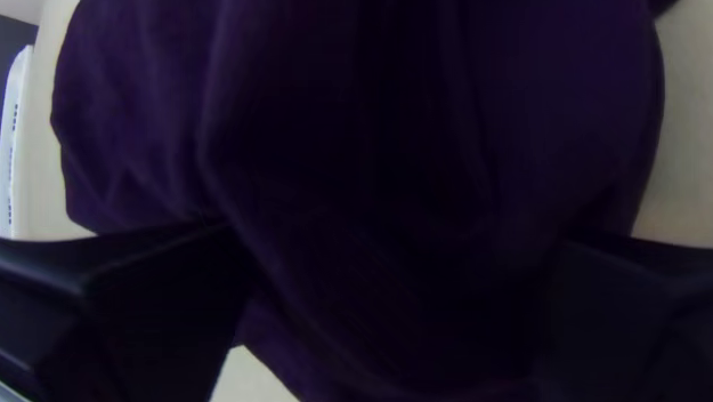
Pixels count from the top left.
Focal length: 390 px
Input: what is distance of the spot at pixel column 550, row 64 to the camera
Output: 74 mm
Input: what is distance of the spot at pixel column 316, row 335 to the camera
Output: 91 mm
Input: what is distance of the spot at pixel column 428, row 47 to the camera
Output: 84 mm
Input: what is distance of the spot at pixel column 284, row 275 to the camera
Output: 83 mm
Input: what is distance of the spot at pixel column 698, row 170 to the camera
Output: 75 mm
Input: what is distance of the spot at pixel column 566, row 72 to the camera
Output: 73 mm
